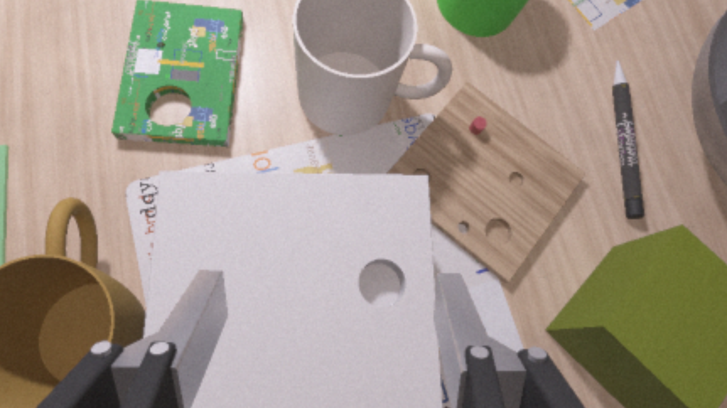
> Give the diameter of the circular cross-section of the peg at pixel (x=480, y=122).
1cm.
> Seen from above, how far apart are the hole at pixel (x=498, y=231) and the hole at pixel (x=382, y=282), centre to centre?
11cm.
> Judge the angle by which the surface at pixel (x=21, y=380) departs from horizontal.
86 deg.
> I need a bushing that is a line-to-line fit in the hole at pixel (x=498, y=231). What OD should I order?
2cm.
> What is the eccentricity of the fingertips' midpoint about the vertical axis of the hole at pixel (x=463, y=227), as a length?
12cm.
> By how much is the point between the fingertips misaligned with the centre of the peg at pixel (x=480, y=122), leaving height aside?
18cm.
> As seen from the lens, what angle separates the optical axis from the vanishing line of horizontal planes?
73 deg.
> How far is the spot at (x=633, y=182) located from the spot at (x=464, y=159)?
13cm.
